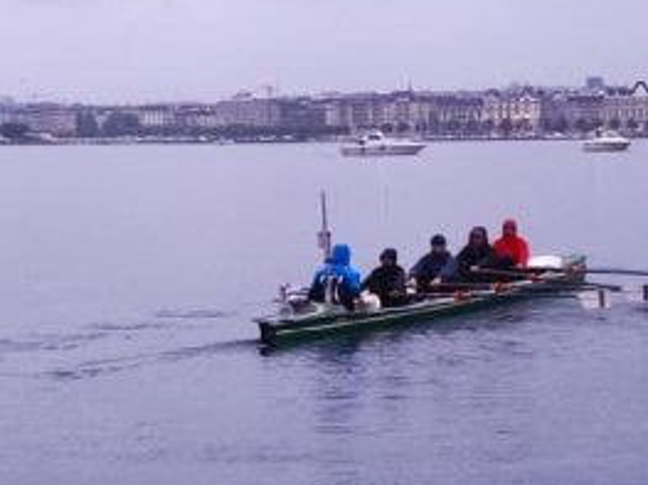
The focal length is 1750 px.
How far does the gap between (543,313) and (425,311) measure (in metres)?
5.69

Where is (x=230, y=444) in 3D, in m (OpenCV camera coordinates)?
(-1.44, 3.12, 26.83)

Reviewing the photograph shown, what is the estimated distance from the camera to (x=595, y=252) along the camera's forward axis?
66.7 metres

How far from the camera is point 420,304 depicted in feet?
127

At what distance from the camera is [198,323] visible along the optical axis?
4215 centimetres

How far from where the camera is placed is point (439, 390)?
31.7 meters

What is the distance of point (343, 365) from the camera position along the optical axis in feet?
113

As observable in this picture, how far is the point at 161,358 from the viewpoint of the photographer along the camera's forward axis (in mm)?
36081

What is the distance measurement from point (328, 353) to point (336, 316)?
0.78 m

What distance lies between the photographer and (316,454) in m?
26.2

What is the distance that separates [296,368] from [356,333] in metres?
3.41

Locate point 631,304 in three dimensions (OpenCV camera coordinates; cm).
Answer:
(812, 163, 4623)

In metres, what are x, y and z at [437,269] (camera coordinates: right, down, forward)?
(2.71, 0.65, 41.83)

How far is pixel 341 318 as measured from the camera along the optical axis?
3617cm

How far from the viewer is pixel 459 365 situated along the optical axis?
34.7m

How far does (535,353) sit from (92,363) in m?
9.23
